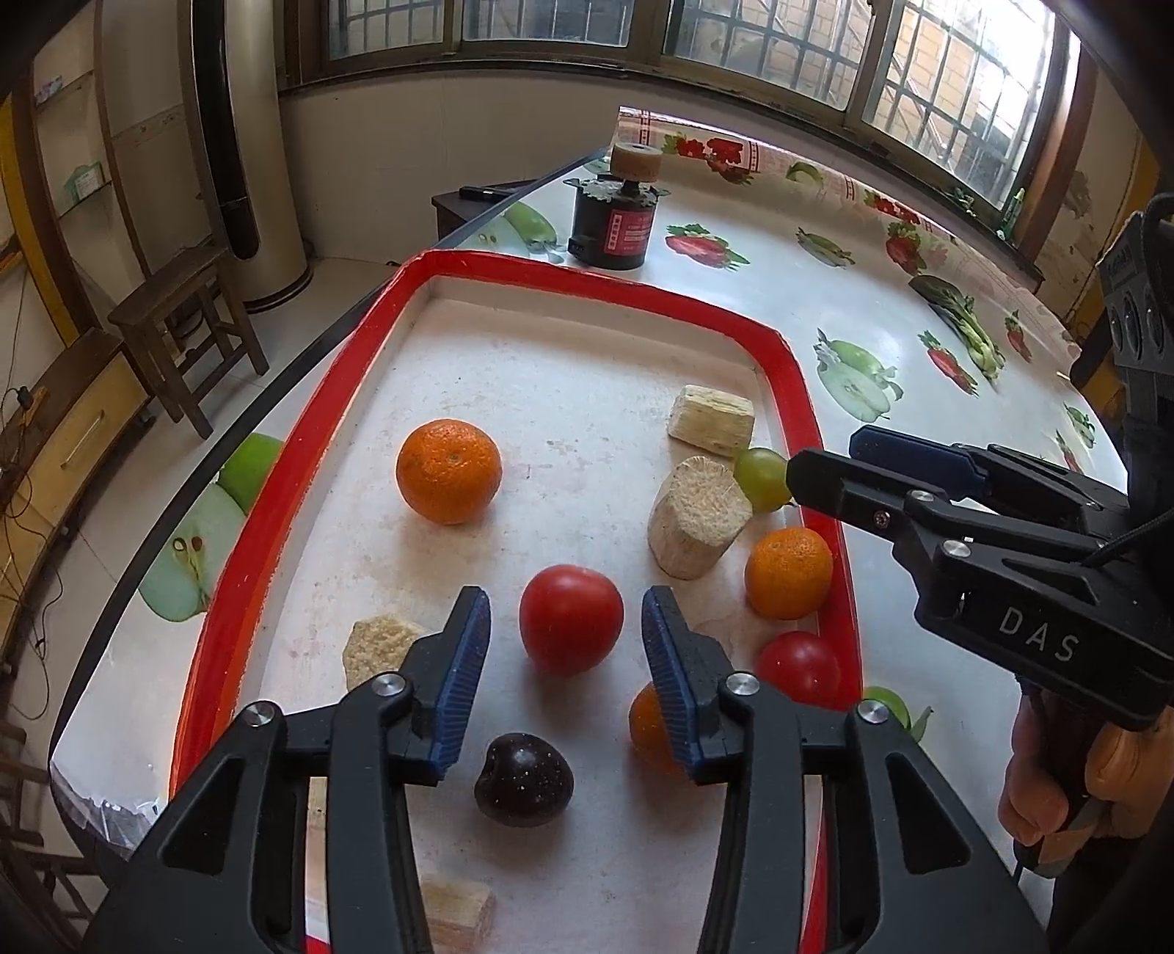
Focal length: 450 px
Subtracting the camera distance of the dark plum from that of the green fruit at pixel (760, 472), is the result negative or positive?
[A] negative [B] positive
[B]

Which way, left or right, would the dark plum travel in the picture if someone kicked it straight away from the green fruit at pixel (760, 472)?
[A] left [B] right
[A]

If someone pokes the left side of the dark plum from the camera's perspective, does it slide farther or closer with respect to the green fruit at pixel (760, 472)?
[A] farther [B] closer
[B]

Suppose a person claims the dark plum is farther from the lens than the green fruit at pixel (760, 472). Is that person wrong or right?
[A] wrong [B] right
[A]

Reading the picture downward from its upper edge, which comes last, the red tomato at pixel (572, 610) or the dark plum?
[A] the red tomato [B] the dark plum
[B]

